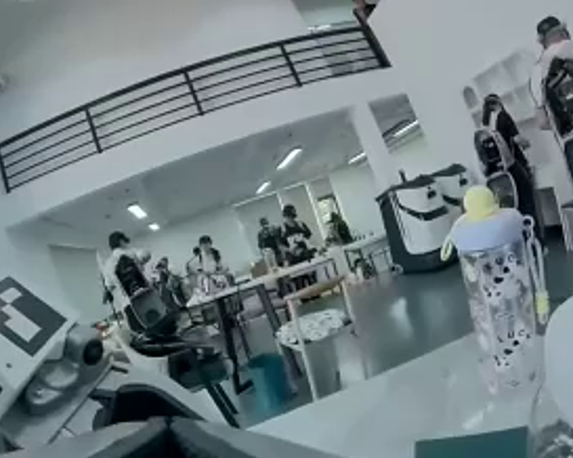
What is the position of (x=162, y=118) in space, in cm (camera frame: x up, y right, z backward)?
(149.5, -153.8, -387.1)

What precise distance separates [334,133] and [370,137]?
657 mm

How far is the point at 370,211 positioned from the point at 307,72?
7.614 ft

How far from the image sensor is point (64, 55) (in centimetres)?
344.8

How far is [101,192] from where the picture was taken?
3720 millimetres

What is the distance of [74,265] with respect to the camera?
15.031 feet

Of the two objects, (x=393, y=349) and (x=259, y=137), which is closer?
(x=393, y=349)

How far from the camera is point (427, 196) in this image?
12.705ft

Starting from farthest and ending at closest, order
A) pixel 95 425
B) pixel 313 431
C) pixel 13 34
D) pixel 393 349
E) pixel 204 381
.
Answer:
pixel 13 34 → pixel 393 349 → pixel 204 381 → pixel 313 431 → pixel 95 425

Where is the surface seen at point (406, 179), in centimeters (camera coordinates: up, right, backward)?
(61.3, 150.4, -415.0)

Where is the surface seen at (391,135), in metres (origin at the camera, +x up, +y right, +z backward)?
(1.513, 1.757, -5.413)

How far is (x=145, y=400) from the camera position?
0.186 metres

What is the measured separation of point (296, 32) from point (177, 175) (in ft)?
9.123

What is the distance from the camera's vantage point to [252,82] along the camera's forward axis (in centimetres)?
428.2

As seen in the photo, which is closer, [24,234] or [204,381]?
[204,381]

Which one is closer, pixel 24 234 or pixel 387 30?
pixel 24 234

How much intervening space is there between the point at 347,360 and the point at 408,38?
428.5cm

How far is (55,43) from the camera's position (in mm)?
3408

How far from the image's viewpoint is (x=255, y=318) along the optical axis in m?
3.709

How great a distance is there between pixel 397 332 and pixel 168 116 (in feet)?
11.736

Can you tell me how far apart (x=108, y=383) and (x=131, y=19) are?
515.0 centimetres

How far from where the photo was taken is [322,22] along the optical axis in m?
4.910

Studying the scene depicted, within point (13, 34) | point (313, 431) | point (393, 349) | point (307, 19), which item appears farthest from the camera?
point (307, 19)
